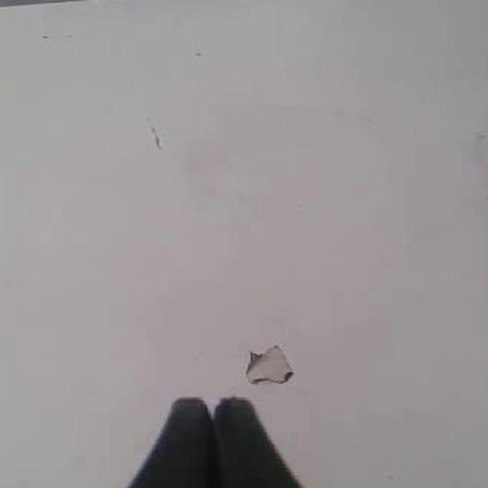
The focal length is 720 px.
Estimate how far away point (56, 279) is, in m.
0.367
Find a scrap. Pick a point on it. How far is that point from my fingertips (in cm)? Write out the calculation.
Where the fingertips would meet: at (213, 450), depth ~ 12.0 cm
Scrap: at (270, 365), depth ~ 32.0 cm
Forward = object depth - fingertip depth = 32.0 - 12.0 = 20.0 cm
Right of the fingertips ~ 2.8 cm
Down from the fingertips ~ 1.6 cm
Straight-line distance = sqrt(forward**2 + right**2 + down**2) = sqrt(20.0**2 + 2.8**2 + 1.6**2) = 20.3 cm
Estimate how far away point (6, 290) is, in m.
0.360
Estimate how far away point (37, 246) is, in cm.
38.9
